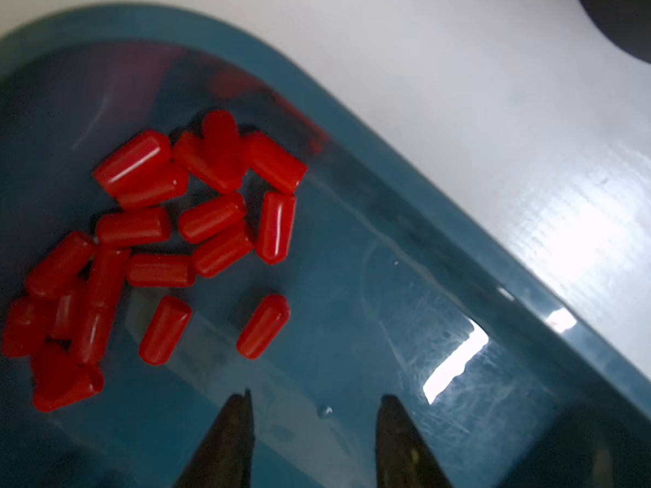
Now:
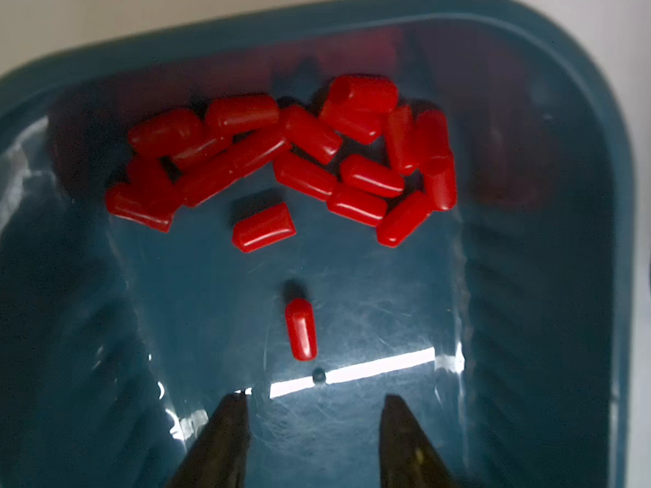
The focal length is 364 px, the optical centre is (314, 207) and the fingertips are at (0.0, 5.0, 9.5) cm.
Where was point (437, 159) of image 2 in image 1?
[245, 149]
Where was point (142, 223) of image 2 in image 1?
[76, 400]
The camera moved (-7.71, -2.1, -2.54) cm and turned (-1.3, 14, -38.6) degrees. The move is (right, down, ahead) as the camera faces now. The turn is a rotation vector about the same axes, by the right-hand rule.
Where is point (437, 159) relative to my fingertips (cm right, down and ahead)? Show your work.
Same point in image 1: (245, 149)
Lens distortion: small
With the camera's turn undone = (245, 149) rotated by (1.3, -14, 38.6) degrees = (213, 75)
Parallax in x = 213 - 437 = -224 px
Pixels from centre = 213 - 314 = -101 px
Depth = (focal length · move right - pixels from centre · move ahead) / parallax = (364 · (-7.71) - (-101) · (-2.54)) / (-224) = (-2806.44 - 256.54) / (-224) = -3062.98 / (-224) = 13.7 cm
Right of the camera = (x - centre x) · depth / focal length = (437 - 314) · 13.7 / 364 = 4.6 cm
Down from the camera = (y - centre y) · depth / focal length = (159 - 207) · 13.7 / 364 = -1.8 cm
Offset = (right, down, depth) - fingertips = (4.6, -1.8, 13.7) - (0.0, 5.0, 9.5) = (4.6, -6.8, 4.2) cm
Would the fingertips close on that exact spot? no
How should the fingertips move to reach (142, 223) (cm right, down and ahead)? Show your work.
Same point in image 1: (76, 400)
Lens distortion: small
With the camera's turn undone = (76, 400) rotated by (1.3, -14, 38.6) degrees = (-165, 167)
Parallax in x = -165 - 142 = -307 px
Pixels from centre = -165 - 314 = -479 px
Depth = (focal length · move right - pixels from centre · move ahead) / parallax = (364 · (-7.71) - (-479) · (-2.54)) / (-307) = (-2806.44 - 1216.66) / (-307) = -4023.1 / (-307) = 13.1 cm
Right of the camera = (x - centre x) · depth / focal length = (142 - 314) · 13.1 / 364 = -6.2 cm
Down from the camera = (y - centre y) · depth / focal length = (223 - 207) · 13.1 / 364 = 0.6 cm
Offset = (right, down, depth) - fingertips = (-6.2, 0.6, 13.1) - (0.0, 5.0, 9.5) = (-6.2, -4.4, 3.6) cm
Would the fingertips close on that exact spot? no
